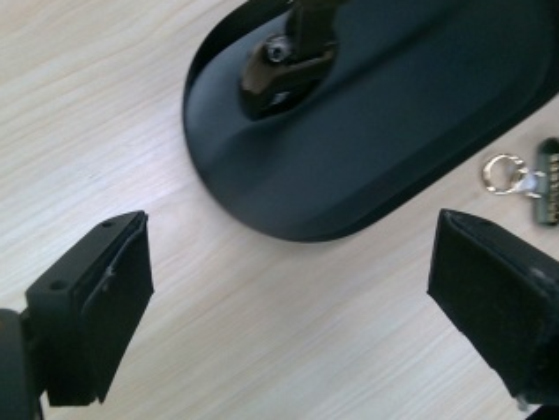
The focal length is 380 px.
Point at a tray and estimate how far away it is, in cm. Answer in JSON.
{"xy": [411, 129], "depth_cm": 26.7}
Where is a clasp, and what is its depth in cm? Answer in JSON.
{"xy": [281, 69], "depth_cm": 16.7}
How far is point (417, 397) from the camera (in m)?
0.260
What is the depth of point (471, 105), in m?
0.274
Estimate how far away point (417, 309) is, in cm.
26.3
